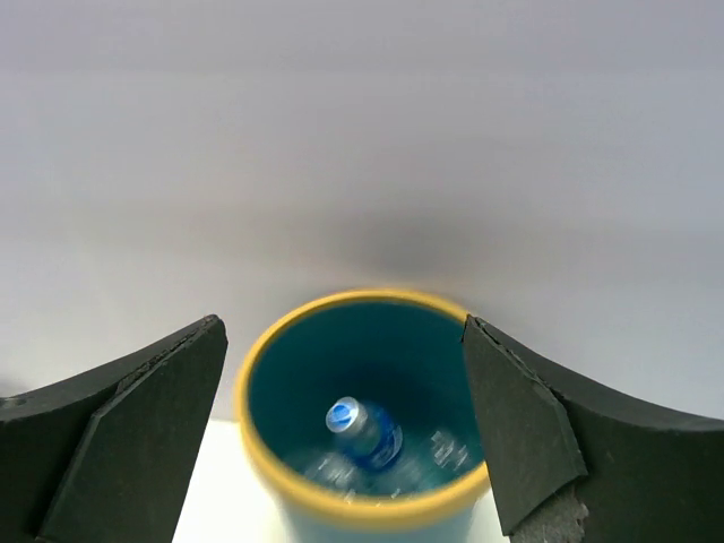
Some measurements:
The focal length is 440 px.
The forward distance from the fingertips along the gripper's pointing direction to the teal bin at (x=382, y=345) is 176mm.
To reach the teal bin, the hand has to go right.
